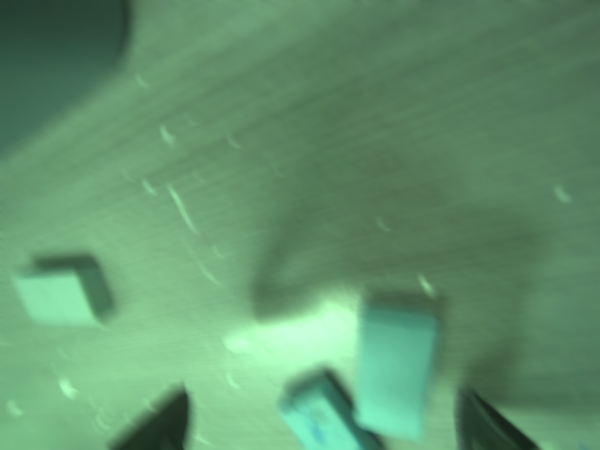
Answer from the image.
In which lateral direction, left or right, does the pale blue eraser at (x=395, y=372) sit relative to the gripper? Right
